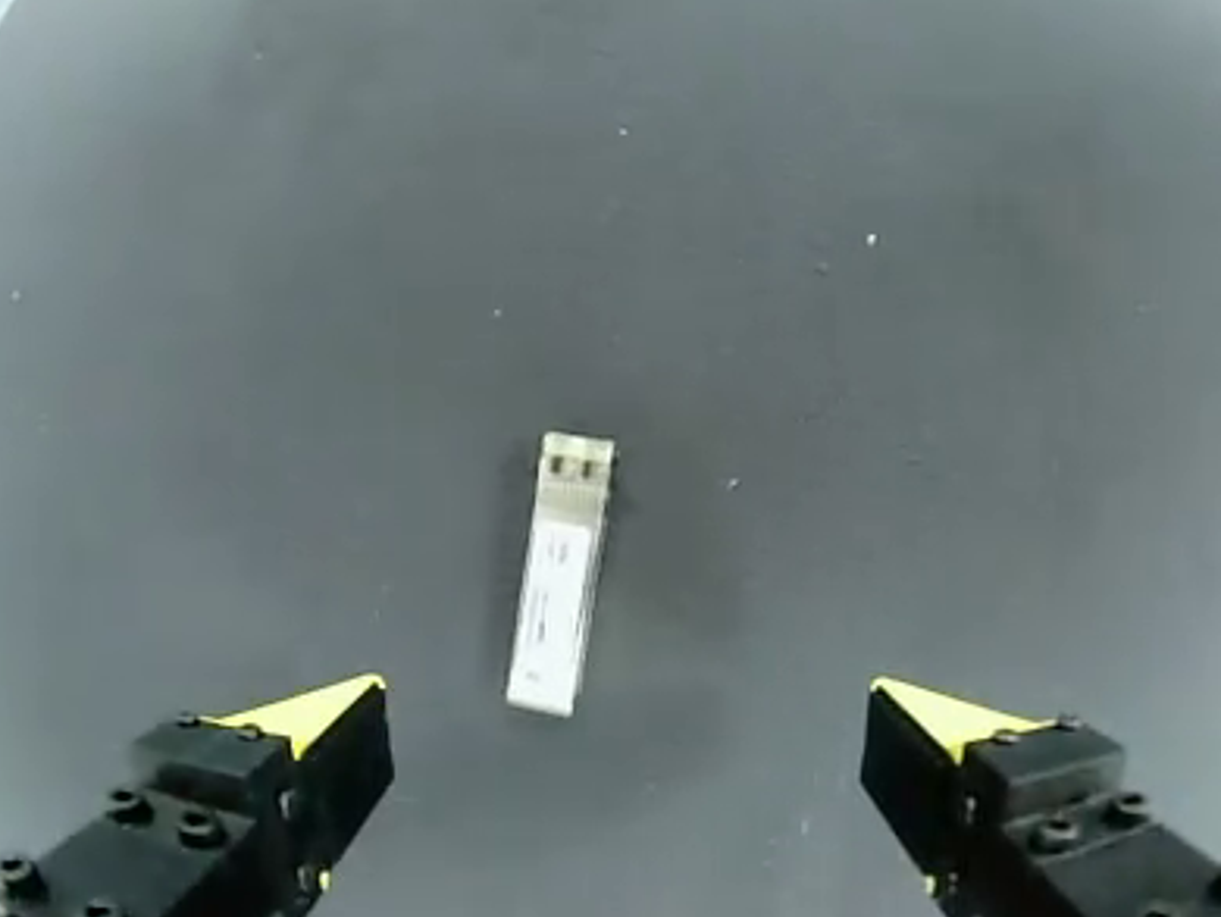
| the optical module at pixel (x=561, y=577) real width | 15 mm |
